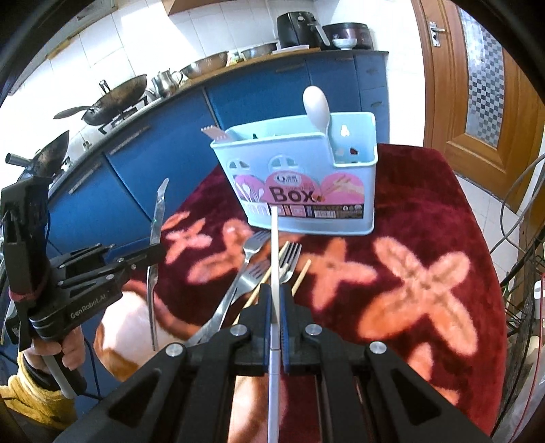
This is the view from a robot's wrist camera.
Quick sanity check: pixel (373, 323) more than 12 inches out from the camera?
no

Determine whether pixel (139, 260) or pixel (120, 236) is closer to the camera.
Pixel (139, 260) is in front.

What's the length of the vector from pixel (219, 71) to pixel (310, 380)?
It comes to 31.2 inches.

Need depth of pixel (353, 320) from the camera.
7.2 inches from the camera.

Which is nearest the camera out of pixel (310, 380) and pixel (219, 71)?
Pixel (310, 380), by the look of it.

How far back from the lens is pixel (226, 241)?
Roughly 12.2 inches.

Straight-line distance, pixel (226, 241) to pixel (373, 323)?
That's roughly 9.0 inches.

